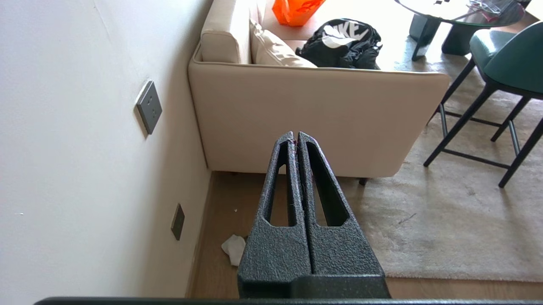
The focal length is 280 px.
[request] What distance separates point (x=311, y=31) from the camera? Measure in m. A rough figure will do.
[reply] 1.61 metres
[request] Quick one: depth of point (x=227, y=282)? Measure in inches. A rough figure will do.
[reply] 42 inches
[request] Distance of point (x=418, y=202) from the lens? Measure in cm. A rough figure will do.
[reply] 133 centimetres
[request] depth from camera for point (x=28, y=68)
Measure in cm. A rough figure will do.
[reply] 29 centimetres
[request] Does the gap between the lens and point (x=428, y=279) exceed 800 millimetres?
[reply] yes
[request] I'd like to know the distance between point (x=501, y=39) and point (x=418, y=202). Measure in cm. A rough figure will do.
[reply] 79 centimetres
